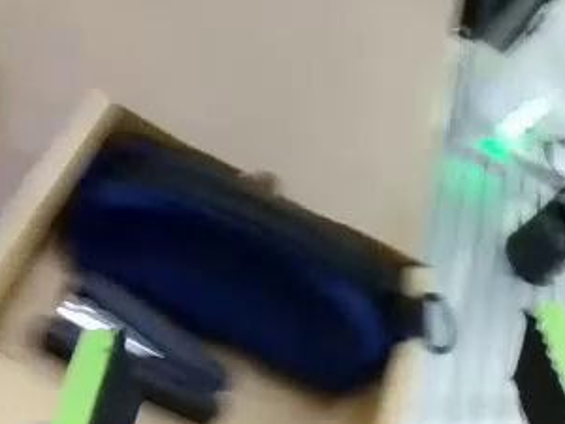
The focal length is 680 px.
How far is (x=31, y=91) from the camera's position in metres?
0.500

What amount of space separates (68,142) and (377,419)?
250mm

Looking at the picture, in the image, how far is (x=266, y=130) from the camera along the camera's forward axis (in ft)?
1.875

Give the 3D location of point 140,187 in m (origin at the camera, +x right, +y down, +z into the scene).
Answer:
(-0.082, -0.014, 0.389)

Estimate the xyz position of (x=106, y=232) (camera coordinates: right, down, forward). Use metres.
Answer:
(-0.108, 0.014, 0.410)

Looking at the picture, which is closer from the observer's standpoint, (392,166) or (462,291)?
(392,166)

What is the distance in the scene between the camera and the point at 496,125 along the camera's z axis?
908mm

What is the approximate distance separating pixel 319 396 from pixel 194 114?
247 millimetres

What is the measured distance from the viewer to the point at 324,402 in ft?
1.485

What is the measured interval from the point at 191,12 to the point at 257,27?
6.6 centimetres

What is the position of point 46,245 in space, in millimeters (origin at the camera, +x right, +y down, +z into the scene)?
(-156, 24, 434)

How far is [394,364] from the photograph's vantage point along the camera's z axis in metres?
0.407

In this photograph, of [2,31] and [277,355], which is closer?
[277,355]

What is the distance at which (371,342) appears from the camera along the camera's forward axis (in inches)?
15.58

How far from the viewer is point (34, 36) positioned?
0.528m

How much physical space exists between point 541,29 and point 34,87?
2.099 feet

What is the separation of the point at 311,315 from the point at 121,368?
274 mm

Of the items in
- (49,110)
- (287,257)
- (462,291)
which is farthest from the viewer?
(462,291)

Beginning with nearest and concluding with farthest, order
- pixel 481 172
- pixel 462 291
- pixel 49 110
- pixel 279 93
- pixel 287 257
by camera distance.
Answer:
pixel 287 257 → pixel 49 110 → pixel 279 93 → pixel 462 291 → pixel 481 172

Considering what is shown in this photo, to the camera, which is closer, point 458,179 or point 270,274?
point 270,274

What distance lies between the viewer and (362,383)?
1.421 feet

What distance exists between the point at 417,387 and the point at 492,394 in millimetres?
95

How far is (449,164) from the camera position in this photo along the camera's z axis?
0.849 meters
